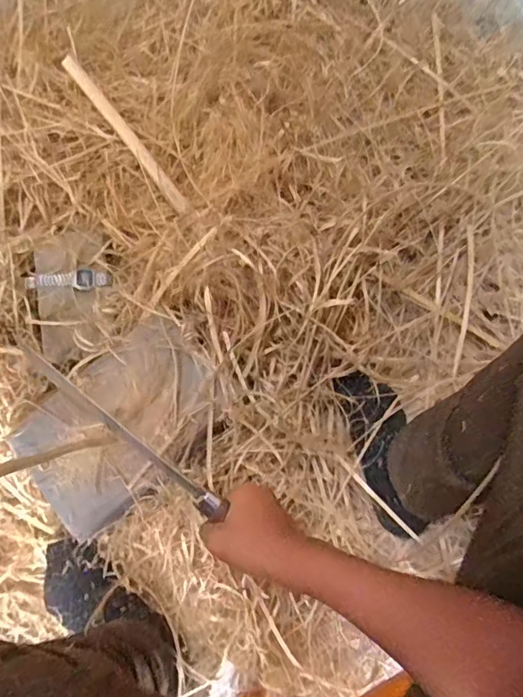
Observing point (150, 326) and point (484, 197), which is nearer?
point (150, 326)

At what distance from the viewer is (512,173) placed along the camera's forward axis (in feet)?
2.53

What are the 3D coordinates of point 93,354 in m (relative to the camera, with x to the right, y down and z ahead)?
(-0.233, 0.009, 0.671)

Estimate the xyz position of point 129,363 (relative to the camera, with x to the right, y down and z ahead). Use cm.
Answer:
(-17.9, 2.0, 65.6)

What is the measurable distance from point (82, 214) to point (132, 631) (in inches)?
23.18

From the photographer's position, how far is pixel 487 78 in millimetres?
812

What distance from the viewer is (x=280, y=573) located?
16.85 inches

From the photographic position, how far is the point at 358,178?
28.65 inches

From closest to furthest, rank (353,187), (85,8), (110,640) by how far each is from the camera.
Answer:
(110,640) → (353,187) → (85,8)

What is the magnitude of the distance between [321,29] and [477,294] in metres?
0.48

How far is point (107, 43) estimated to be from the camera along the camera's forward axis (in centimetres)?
88.7

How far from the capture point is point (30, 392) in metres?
0.65

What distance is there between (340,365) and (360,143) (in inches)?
13.57

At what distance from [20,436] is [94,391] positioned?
11.8 centimetres

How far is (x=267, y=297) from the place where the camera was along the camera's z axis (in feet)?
2.13

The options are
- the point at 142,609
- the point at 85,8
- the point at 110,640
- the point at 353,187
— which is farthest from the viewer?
the point at 85,8

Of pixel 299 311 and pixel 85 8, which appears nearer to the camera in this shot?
pixel 299 311

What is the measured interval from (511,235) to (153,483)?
2.158 feet

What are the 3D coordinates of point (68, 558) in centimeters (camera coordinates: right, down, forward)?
(-26.4, 28.6, 66.1)

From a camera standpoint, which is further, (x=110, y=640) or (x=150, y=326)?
(x=150, y=326)

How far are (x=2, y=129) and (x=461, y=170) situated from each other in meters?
0.73

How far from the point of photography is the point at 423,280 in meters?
0.77

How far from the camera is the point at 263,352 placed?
2.209 feet
